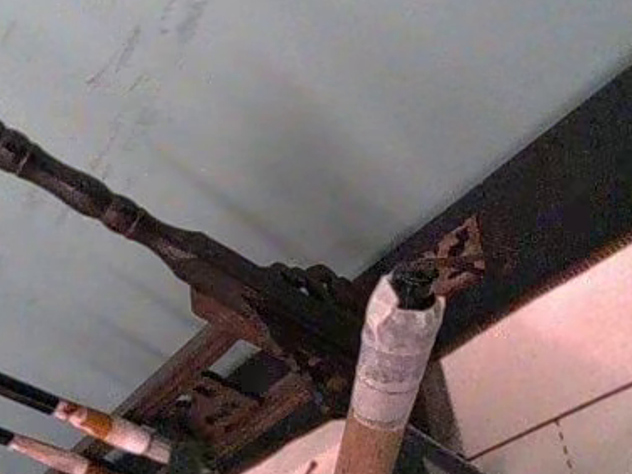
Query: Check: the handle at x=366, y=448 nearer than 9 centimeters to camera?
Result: nope
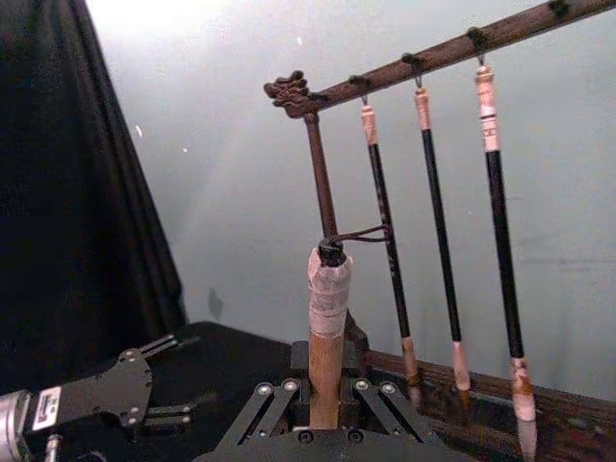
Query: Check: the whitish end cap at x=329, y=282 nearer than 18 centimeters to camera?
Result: yep
